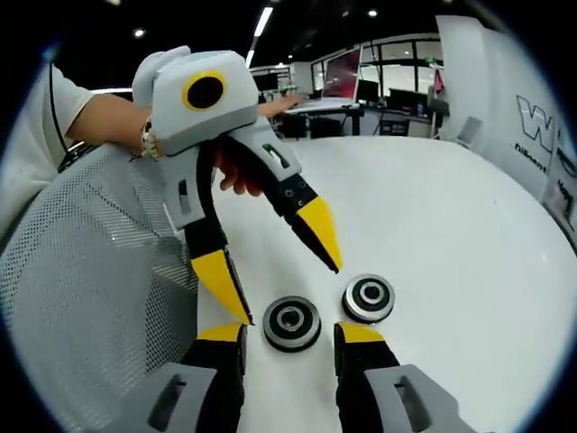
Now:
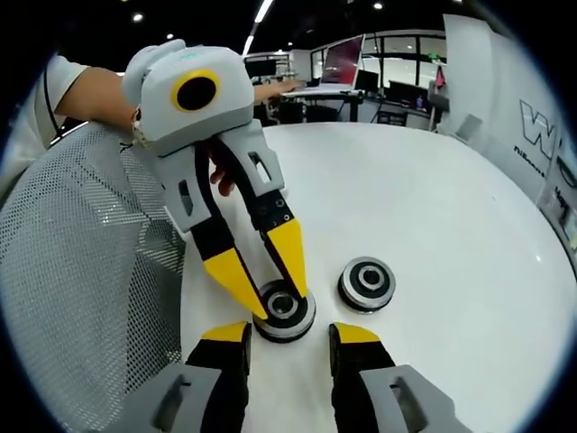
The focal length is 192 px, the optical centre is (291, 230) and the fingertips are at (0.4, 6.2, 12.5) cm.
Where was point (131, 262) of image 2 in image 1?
[145, 280]
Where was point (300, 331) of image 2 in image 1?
[307, 341]
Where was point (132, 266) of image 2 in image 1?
[146, 284]
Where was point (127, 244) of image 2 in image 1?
[139, 262]
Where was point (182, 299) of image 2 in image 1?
[198, 316]
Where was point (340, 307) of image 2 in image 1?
[344, 319]
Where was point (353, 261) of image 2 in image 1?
[355, 278]
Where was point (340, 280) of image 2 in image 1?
[343, 296]
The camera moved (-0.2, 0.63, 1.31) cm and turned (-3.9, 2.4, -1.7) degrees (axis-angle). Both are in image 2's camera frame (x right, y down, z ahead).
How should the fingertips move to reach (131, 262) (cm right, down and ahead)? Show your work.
In image 1: (145, 280)
Lens distortion: too large to triangulate
Depth ≈ 14.2 cm
Right of the camera ≈ -16.3 cm
Down from the camera ≈ 3.3 cm
From the fingertips = (right, down, depth) - fingertips = (-16.3, 3.3, 14.2) - (0.4, 6.2, 12.5) = (-16.7, -2.9, 1.7) cm
Would the fingertips close on that exact spot? no
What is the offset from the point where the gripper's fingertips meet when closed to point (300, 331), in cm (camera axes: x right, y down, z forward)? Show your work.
In image 1: (307, 341)
Lens distortion: too large to triangulate
Depth ≈ 10.5 cm
Right of the camera ≈ 0.6 cm
Down from the camera ≈ 6.1 cm
From the fingertips = (right, down, depth) - fingertips = (0.6, 6.1, 10.5) - (0.4, 6.2, 12.5) = (0.2, -0.1, -2.0) cm
Would the fingertips close on that exact spot? yes
